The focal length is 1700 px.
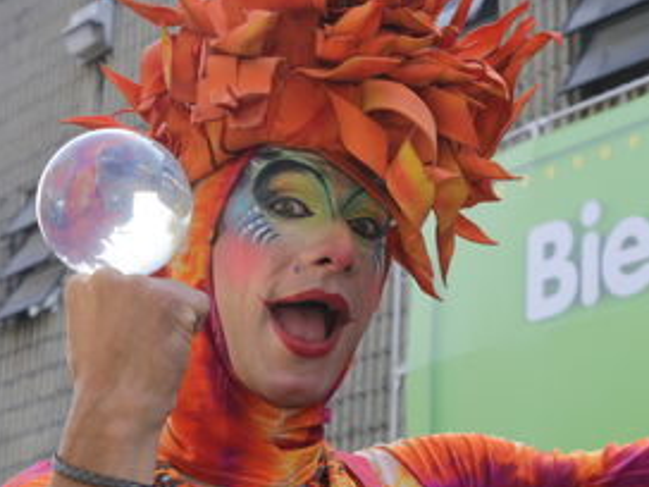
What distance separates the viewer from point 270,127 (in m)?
2.59

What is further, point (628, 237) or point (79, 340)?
point (628, 237)

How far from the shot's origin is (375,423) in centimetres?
942

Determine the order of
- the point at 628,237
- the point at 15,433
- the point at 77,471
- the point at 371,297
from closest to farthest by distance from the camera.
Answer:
the point at 77,471 < the point at 371,297 < the point at 628,237 < the point at 15,433

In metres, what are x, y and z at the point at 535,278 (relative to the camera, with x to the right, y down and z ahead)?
(0.92, 0.15, 7.40)

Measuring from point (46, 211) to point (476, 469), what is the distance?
1131 mm

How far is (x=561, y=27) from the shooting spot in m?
9.18

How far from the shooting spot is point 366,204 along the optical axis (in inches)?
102

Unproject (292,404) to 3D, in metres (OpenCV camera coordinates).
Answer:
(-0.05, 0.23, 2.46)

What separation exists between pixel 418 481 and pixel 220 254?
1.70 ft

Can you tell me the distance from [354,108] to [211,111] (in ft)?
0.70

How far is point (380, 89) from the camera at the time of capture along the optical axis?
2556mm

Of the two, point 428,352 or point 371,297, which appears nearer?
point 371,297

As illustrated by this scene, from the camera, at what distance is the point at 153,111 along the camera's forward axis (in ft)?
9.00

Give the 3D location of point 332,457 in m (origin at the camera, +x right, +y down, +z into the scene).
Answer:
(0.01, 0.33, 2.65)

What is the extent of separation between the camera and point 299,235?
2.51 metres

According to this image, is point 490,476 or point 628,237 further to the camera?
point 628,237

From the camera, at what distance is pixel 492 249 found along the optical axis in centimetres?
770

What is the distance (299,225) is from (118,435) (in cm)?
74

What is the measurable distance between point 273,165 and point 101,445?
31.9 inches

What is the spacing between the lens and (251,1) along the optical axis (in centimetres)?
263

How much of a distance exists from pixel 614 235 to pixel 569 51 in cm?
226

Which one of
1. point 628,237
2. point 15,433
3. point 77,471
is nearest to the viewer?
point 77,471
